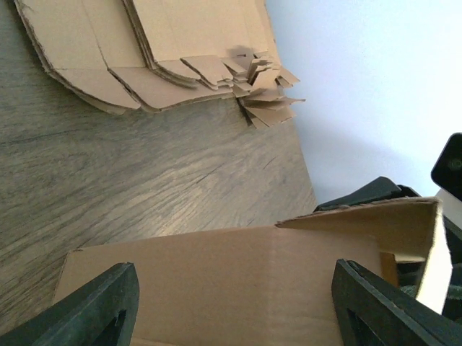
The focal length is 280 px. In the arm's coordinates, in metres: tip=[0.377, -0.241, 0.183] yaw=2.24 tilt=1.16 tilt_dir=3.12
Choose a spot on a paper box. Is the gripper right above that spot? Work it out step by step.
Paper box: pixel (234, 286)
Where the gripper would land: (21, 279)
Offset right in the picture ≈ 0.015 m
Offset up in the picture ≈ -0.003 m
Picture right, in the arm's axes = (cos(yaw), sin(yaw)) = (cos(2.24), sin(2.24)) = (-0.620, 0.784)
Picture up, in the arm's axes = (-sin(yaw), cos(yaw)) = (-0.784, -0.620)
Move = offset right * picture right + offset up * picture up = 0.015 * (-0.620, 0.784) + (-0.003) * (-0.784, -0.620) = (-0.007, 0.014) m
Target = tip + move = (0.377, -0.241) + (-0.007, 0.014) = (0.370, -0.227) m
Length of the move = sqrt((-0.007)^2 + 0.014^2) = 0.016 m
Lined up (within 0.02 m)? 0.016 < 0.02, so yes
